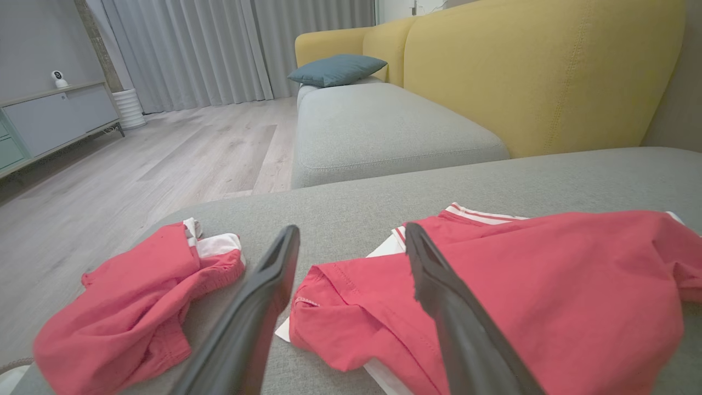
| depth to the spot at (358, 33) | 251.0cm |
| the spot at (295, 321) distance from lens | 20.7cm |
| 3D dist the spot at (68, 66) to the spot at (601, 92) | 370.9cm |
| the spot at (57, 80) depth value | 209.2cm |
| 3D distance between the spot at (57, 80) and the spot at (358, 307) | 331.3cm |
| the spot at (53, 227) z distance from camera | 114.9cm |
| distance the spot at (358, 33) to the spot at (53, 227) | 264.3cm |
| closest to lens, the spot at (358, 307) or the spot at (601, 92) | The spot at (358, 307) |
